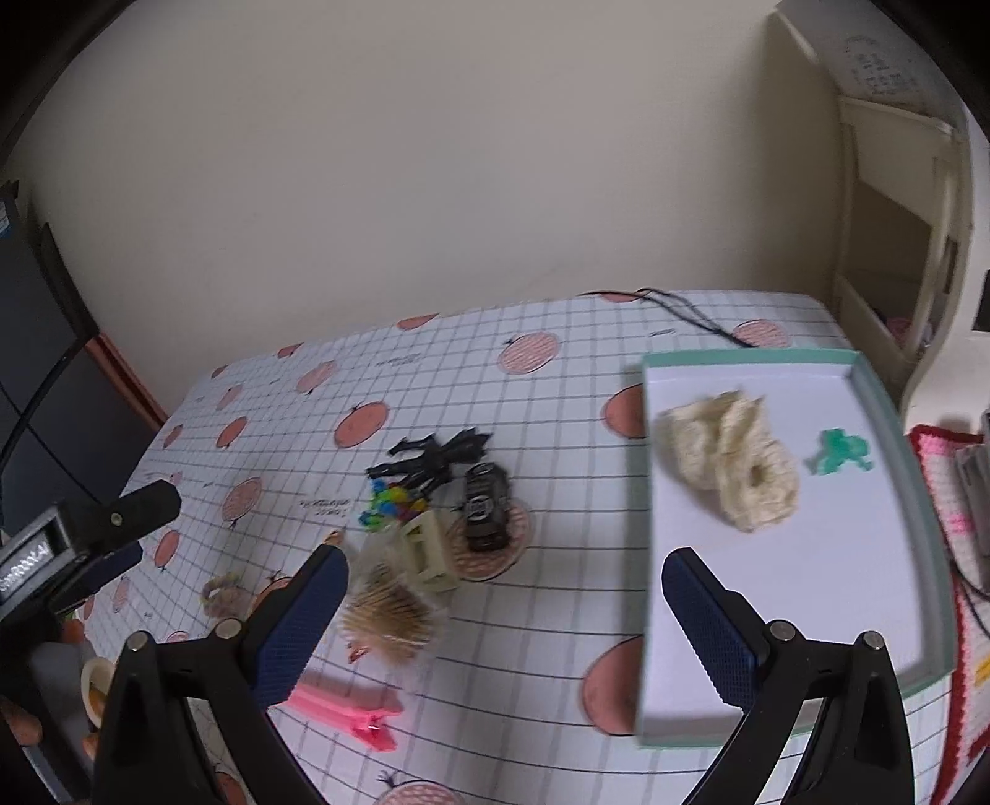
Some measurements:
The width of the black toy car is 30 millimetres.
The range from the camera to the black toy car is 269 millimetres.
